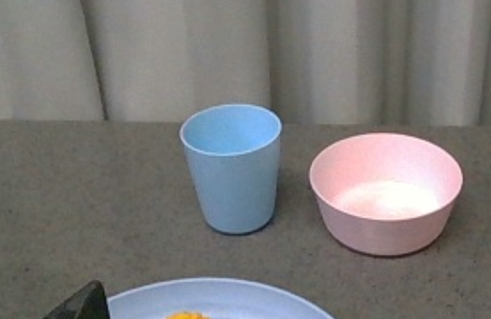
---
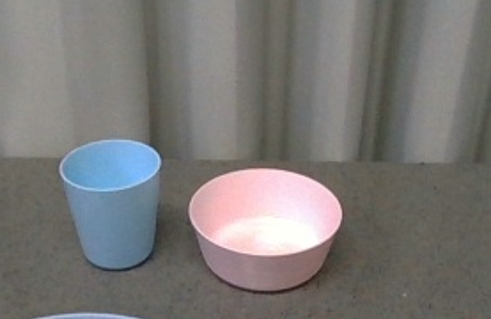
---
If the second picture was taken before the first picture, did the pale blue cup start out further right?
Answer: no
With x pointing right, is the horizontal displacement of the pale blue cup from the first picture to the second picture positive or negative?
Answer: negative
